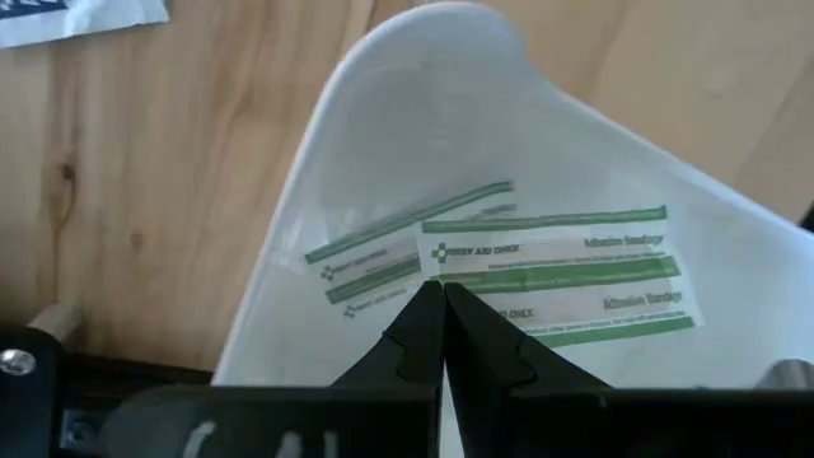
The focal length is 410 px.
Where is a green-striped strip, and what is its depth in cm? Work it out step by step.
Location: (405, 218)
Opposite edges: (306, 256), (509, 182)
Size in the image = √((509 − 306)² + (256 − 182)²) = 216 px
Physical size ≈ 8.7 cm
Distance = focal length × physical size ÷ size in the image = 410 × 8.7 ÷ 216 = 16.5 cm
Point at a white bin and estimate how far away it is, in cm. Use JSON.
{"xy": [439, 113], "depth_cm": 15.2}
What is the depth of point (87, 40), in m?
0.126
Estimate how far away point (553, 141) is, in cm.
16.4
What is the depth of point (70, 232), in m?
0.148
